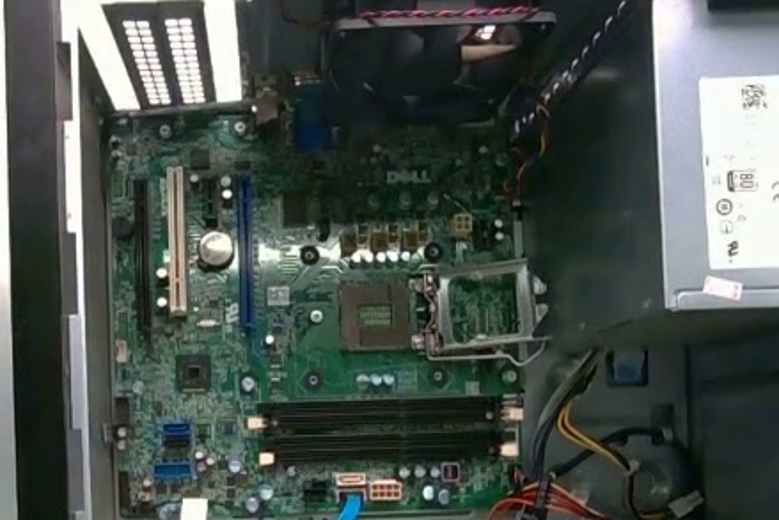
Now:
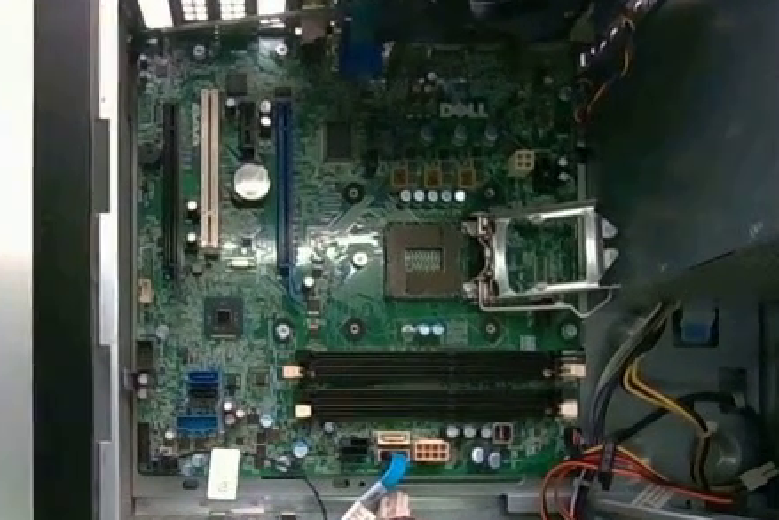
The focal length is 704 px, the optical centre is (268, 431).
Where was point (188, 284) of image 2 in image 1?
[161, 344]
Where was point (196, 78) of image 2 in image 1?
[162, 155]
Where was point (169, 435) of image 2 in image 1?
[147, 482]
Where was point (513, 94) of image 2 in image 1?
[452, 163]
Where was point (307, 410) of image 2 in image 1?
[271, 458]
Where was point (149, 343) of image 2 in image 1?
[126, 399]
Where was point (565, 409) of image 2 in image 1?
[505, 450]
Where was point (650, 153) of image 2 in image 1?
[569, 222]
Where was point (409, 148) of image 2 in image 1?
[358, 213]
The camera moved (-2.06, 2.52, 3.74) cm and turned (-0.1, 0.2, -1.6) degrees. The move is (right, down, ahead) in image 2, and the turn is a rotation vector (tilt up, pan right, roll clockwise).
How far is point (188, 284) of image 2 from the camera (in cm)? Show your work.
Match in image 1: (161, 344)
Lens distortion: small
Without the rotation = (161, 344) rotated by (0.1, -0.2, 1.6) degrees = (161, 340)
Parallax in y = 340 - 284 = 56 px
Pixels from centre = 340 - 431 = -91 px
Depth = (focal length × move down - pixels from centre × move ahead) / parallax = (704 × 2.52 - (-91) × 3.74) / 56 = (1774.08 - (-340.34)) / 56 = 2114.42 / 56 = 37.8 cm
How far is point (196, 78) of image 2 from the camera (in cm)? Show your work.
Match in image 1: (162, 155)
Lens distortion: small
Without the rotation = (162, 155) rotated by (0.1, -0.2, 1.6) degrees = (167, 151)
Parallax in y = 151 - 78 = 73 px
Pixels from centre = 151 - 431 = -280 px
Depth = (focal length × move down - pixels from centre × move ahead) / parallax = (704 × 2.52 - (-280) × 3.74) / 73 = (1774.08 - (-1047.2)) / 73 = 2821.28 / 73 = 38.6 cm
